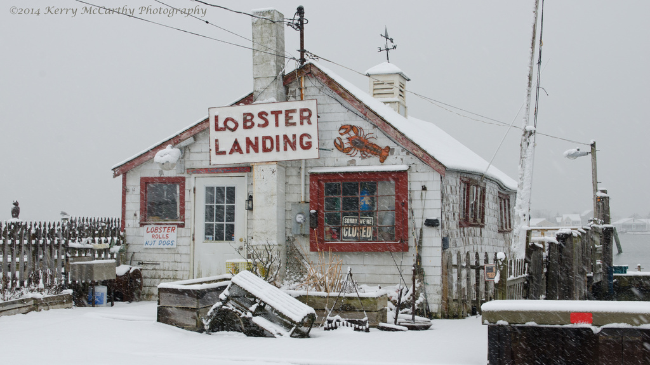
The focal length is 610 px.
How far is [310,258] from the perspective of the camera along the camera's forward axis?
12.9m

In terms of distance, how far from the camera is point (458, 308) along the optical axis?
36.3 feet

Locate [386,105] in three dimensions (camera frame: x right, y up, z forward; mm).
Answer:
(1807, 2262, 17828)

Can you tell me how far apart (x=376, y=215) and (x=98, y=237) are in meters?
6.09

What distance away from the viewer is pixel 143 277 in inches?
548

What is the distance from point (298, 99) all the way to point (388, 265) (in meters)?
4.11

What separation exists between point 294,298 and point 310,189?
333 centimetres

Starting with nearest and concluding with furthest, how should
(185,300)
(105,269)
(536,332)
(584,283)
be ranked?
(536,332) < (185,300) < (105,269) < (584,283)

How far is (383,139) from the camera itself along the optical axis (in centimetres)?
1252

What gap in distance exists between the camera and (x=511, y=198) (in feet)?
67.8

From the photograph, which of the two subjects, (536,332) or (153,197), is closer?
(536,332)

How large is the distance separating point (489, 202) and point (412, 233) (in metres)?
5.58

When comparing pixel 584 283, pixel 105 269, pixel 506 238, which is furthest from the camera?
pixel 506 238

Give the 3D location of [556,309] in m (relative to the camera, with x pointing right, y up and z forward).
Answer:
(2.34, -1.28, 6.16)

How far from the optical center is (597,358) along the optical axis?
5961 millimetres

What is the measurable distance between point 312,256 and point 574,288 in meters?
5.22

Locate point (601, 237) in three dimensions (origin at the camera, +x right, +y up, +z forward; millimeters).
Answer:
(7733, -1527, 17078)

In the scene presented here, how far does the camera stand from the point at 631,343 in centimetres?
584

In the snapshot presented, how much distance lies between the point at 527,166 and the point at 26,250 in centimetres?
1027

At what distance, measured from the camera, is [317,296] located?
32.8ft

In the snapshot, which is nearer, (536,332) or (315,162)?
(536,332)

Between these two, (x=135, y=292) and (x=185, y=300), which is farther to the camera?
(x=135, y=292)

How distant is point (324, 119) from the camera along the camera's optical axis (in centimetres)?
1305
